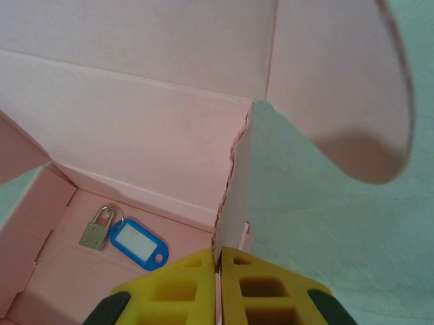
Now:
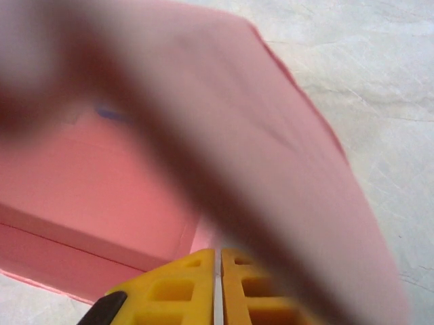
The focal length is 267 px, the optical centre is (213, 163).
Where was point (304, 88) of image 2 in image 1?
hidden
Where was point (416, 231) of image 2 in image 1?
out of view
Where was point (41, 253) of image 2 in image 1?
out of view
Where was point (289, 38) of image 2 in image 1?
[264, 202]
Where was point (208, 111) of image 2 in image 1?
hidden
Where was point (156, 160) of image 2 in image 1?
out of view
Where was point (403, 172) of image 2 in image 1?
out of view
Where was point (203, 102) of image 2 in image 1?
hidden
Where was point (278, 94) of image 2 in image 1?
hidden
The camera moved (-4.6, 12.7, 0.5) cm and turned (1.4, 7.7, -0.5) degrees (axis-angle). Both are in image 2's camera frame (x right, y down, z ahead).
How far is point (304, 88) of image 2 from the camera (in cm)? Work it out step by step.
In image 1: hidden, so can't triangulate
Estimated depth: about 17.8 cm
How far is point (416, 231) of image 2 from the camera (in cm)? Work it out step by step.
In image 1: out of view, so can't triangulate
Estimated depth: about 14.2 cm
